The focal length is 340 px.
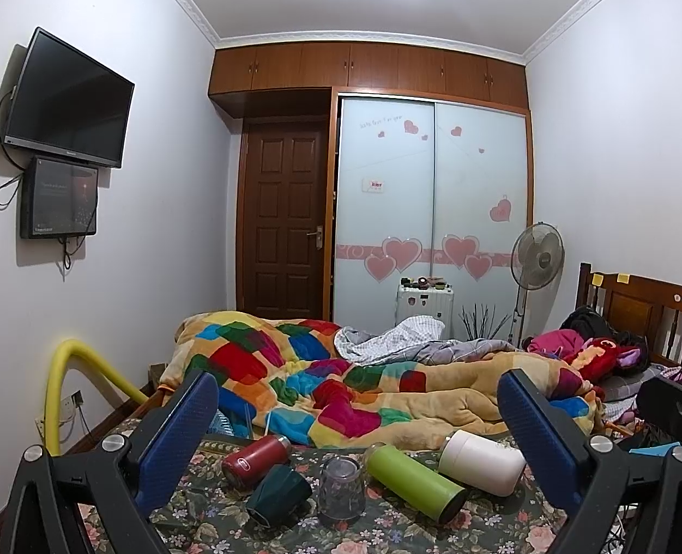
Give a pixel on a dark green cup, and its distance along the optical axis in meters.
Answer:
[278,494], 0.386 meters

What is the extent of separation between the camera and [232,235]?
9.723 ft

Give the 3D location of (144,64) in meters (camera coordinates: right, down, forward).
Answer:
(-1.089, -1.151, 1.322)

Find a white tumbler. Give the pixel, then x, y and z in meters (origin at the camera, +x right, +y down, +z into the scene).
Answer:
(483, 463), at (0.211, 0.282, 0.416)

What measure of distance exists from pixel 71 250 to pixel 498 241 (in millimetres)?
2585

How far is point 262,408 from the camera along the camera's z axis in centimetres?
80.5

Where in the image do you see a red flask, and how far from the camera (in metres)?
(257, 461), 0.465 metres

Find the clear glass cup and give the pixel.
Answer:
(339, 488)

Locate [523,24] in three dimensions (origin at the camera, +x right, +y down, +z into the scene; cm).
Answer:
(121.5, -173.2, 153.4)

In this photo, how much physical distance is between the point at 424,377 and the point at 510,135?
209.9 centimetres

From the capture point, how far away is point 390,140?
224.3 centimetres

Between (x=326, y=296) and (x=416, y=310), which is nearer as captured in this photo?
(x=416, y=310)

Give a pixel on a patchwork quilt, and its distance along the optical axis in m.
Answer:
(314,378), 1.021 m

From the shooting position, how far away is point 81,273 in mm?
1136

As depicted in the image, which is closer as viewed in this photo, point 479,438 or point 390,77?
point 479,438

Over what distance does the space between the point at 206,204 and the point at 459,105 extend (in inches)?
82.52

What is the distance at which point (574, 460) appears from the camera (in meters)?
0.061

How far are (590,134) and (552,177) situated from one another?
0.531 m

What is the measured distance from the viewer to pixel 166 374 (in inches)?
36.86

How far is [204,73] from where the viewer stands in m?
2.057

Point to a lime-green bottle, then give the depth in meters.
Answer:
(415, 480), 0.413 meters

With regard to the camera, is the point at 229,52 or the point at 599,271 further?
the point at 229,52

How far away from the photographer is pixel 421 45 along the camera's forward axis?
205.4cm
